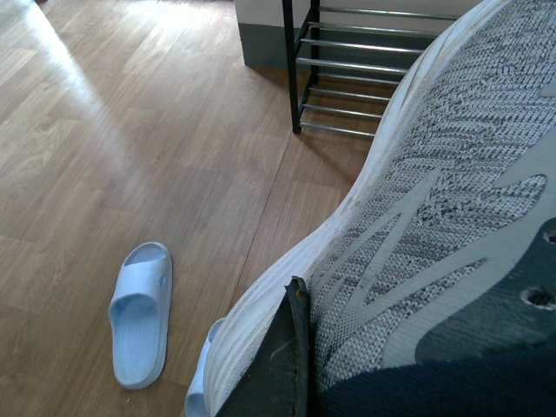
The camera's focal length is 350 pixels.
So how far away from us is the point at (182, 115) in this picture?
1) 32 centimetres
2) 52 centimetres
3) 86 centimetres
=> 3)
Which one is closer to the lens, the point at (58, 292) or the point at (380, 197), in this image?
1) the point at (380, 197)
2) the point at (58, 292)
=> 1)
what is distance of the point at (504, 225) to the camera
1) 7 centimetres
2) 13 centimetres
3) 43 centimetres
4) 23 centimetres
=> 1)
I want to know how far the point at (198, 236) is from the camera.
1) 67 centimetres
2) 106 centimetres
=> 1)
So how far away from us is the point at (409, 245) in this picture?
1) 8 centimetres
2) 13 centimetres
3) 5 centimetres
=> 1)
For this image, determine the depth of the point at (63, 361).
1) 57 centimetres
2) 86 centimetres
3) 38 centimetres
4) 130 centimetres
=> 1)
